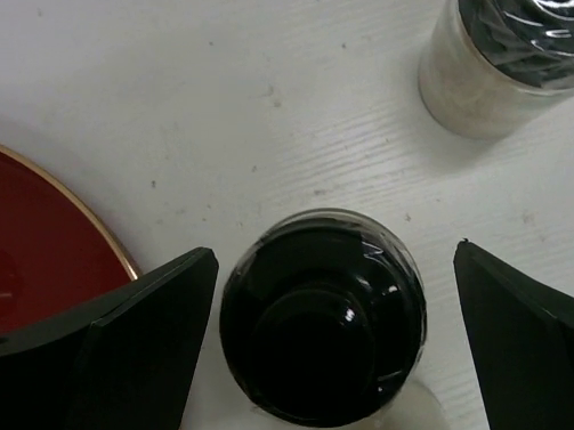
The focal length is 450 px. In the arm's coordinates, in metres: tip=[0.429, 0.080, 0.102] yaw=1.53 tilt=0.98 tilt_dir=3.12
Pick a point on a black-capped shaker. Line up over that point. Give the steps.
Black-capped shaker: at (322, 314)
Where the gripper would land: (333, 256)
Gap right in the image ≈ 0.002 m
Gap up in the image ≈ -0.010 m
Image right, in the arm's axes = (cos(yaw), sin(yaw)) = (cos(1.53), sin(1.53)) = (0.041, 0.999)
Image up, in the arm's axes = (-sin(yaw), cos(yaw)) = (-0.999, 0.041)
Move = gap right × image right + gap up × image up = 0.002 × (0.041, 0.999) + (-0.010) × (-0.999, 0.041) = (0.010, 0.002) m
New position = tip + move = (0.429, 0.080) + (0.010, 0.002) = (0.439, 0.082) m
Distance to move = √(0.010² + 0.002²) = 0.010 m
Lined up already (within 0.02 m)? 0.010 < 0.02, so yes
